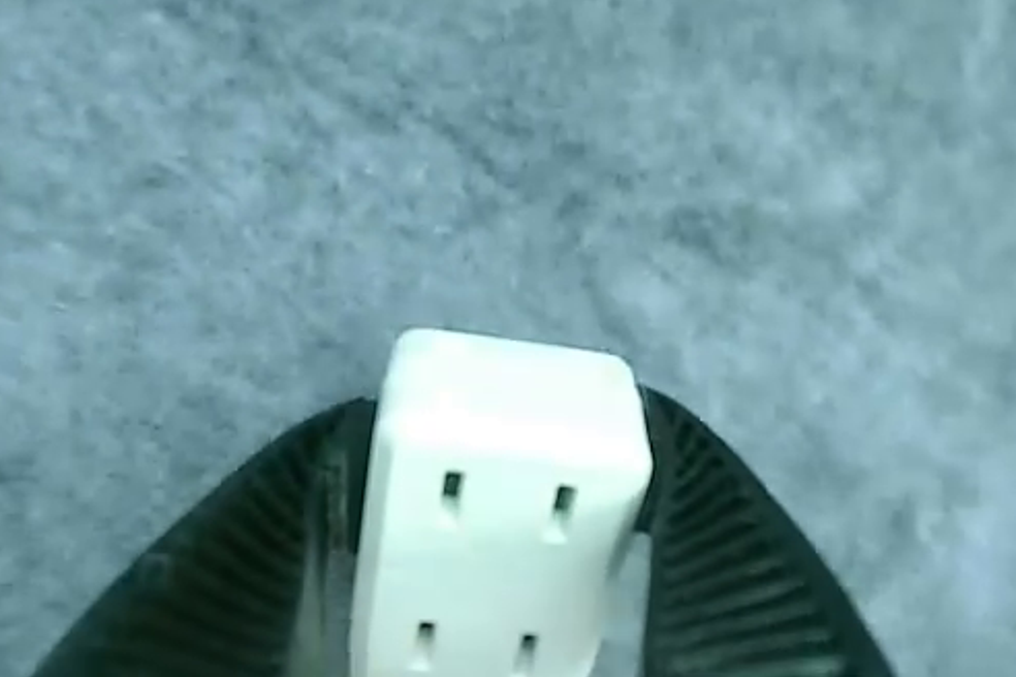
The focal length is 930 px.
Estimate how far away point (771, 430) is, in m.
0.14
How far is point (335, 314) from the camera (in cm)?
13.5
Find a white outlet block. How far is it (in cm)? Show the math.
Position in the image: (513, 457)
Edges: (363, 523), (621, 558)
Span in the image = sqrt((621 - 363)**2 + (558 - 523)**2) = 260 px
Physical span ~ 3.1 cm
Depth = focal length * physical span / span in the image = 930 * 3.1 / 260 = 11.1 cm
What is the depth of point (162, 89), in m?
0.13
